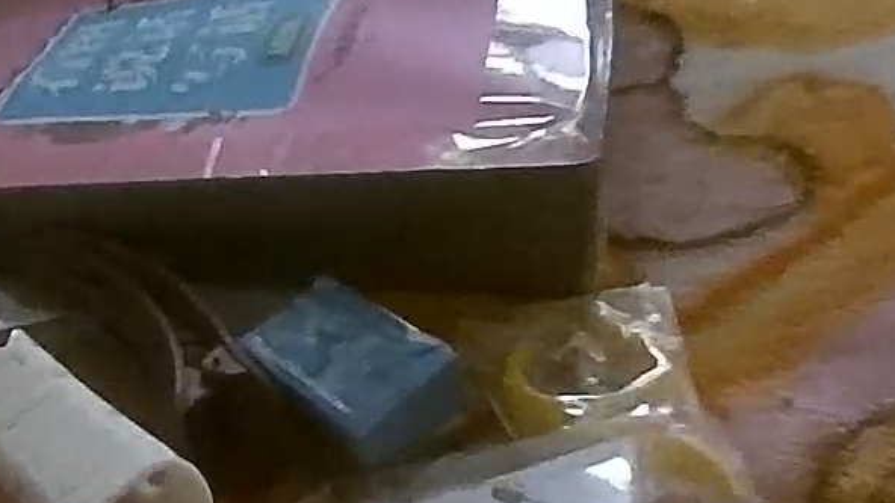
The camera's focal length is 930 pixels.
Should a planner that only sees the right half of the picture be able to grasp the shallow dark tray at pixel column 198, row 216?
no
Which border of the frame, left or right, lies furthest from the shallow dark tray at pixel column 198, row 216?
right
